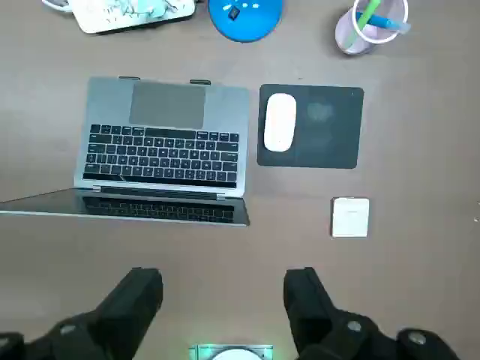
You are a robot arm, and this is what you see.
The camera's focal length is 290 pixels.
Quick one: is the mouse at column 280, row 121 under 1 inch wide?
No.
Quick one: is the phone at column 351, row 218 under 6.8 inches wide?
Yes.
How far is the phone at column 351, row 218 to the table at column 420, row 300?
26.9 centimeters.
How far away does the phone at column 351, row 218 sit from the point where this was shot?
60.8 centimeters.
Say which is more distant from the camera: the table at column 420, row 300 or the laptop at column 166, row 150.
The table.
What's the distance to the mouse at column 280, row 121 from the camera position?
56.1 centimeters.
